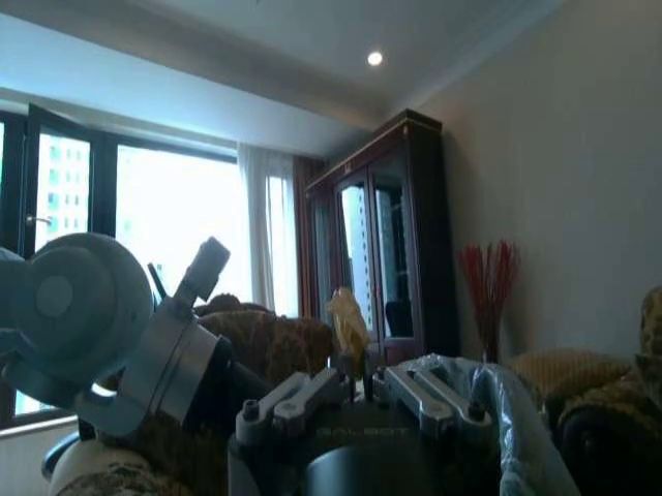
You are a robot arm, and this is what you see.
From the viewpoint of this photo, the point at [565, 309] is 2.0 m away.
From where the picture was taken, the point at [634, 78] is about 1.8 m away.
Depth comparison of the point at [620, 141] and the point at [356, 135]: the farther is the point at [356, 135].
From the look of it, the point at [578, 127] is 2.0 m from the camera.
The point at [532, 37] sits 2.2 m from the camera.
The camera is separated from the point at [541, 383] by 1.6 m.
